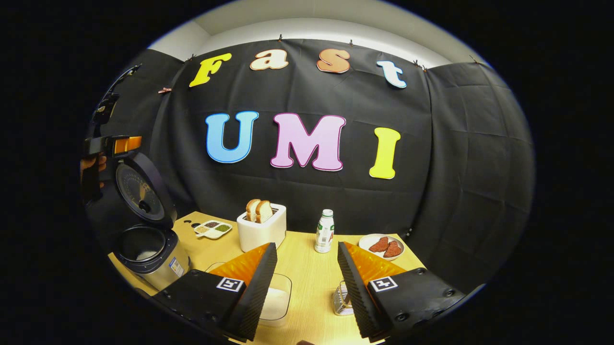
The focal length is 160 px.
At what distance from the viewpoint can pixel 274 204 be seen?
24.35 inches

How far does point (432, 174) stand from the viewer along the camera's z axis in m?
0.71

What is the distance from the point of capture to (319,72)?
67.7cm

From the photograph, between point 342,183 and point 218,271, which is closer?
point 218,271

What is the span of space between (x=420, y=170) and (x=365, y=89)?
629mm

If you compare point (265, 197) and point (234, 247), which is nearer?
point (234, 247)

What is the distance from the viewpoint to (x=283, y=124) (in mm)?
714

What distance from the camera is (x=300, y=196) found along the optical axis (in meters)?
0.76

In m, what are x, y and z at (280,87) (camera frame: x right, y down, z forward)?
(-0.149, -0.540, 0.688)

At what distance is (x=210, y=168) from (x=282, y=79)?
2.259 feet

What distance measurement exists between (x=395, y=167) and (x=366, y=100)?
1.460 feet

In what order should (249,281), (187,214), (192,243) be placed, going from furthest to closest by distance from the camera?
(187,214) > (192,243) > (249,281)

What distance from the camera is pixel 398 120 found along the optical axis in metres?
0.71

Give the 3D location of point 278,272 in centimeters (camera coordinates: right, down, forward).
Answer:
(-9.4, 35.1, 39.8)

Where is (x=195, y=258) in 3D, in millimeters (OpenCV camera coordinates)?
(-392, 326, 352)

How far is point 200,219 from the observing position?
64.4cm

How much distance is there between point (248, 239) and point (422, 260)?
3.349 feet

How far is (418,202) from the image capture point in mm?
767

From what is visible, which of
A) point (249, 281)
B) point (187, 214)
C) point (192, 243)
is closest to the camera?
point (249, 281)

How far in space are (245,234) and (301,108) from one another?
686mm

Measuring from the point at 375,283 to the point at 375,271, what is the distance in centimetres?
2.1

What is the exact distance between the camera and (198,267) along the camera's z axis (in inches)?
12.36

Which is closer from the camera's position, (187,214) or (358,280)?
(358,280)
